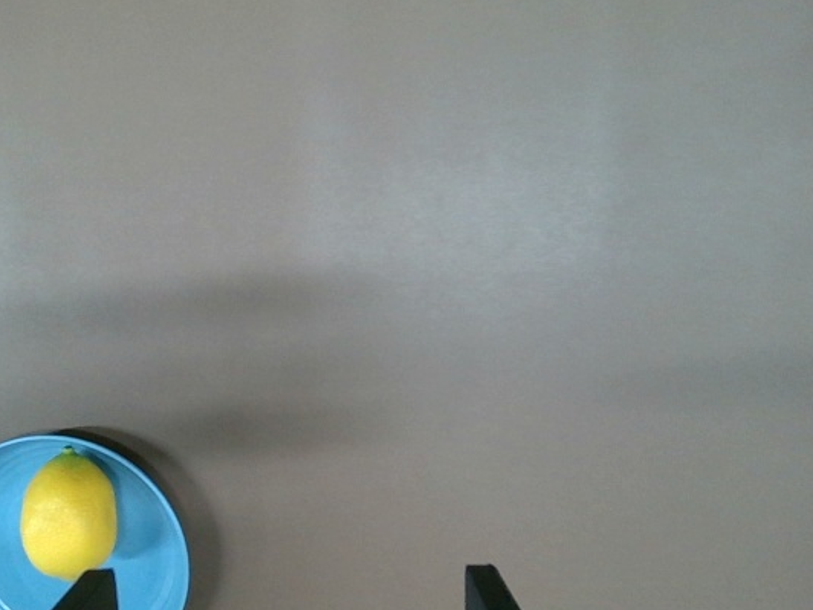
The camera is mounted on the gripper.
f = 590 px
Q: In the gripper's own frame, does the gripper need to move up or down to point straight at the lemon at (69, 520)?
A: Down
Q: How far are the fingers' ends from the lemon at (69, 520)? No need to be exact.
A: About 29 centimetres
